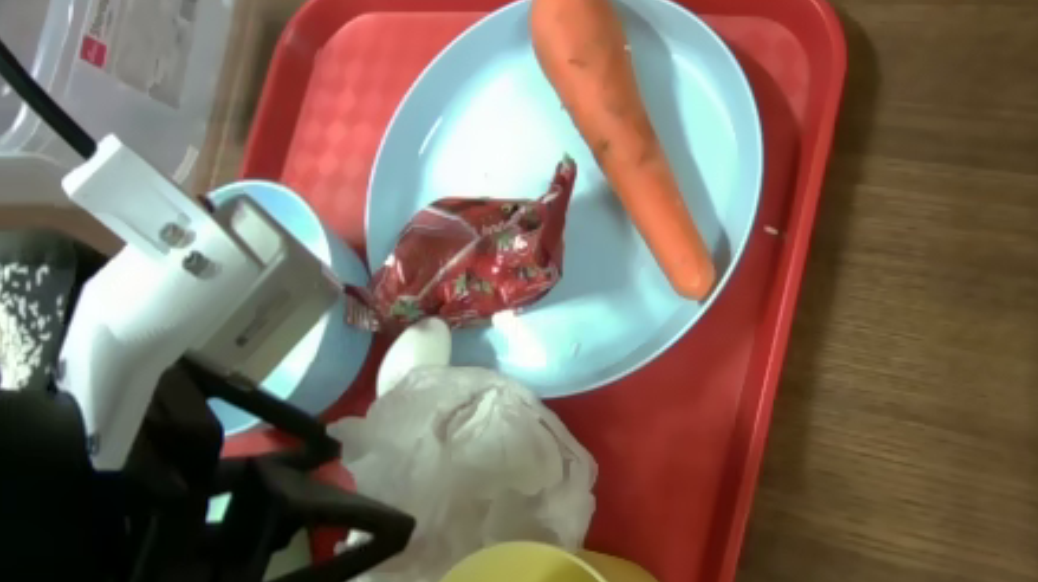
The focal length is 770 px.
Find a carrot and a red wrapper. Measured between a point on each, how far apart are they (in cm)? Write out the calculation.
Carrot: at (578, 27), depth ≈ 31.3 cm
Red wrapper: at (471, 266), depth ≈ 32.0 cm
Offset across the image ≈ 10.7 cm
Depth offset = 32.0 − 31.3 = 0.7 cm
Total distance = √(offset across the image² + depth offset²) = √(10.7² + 0.7²) = 10.7 cm
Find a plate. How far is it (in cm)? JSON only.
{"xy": [483, 133], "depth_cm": 36.4}
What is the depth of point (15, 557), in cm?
18.7
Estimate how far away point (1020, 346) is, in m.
0.273
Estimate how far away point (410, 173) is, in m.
0.370
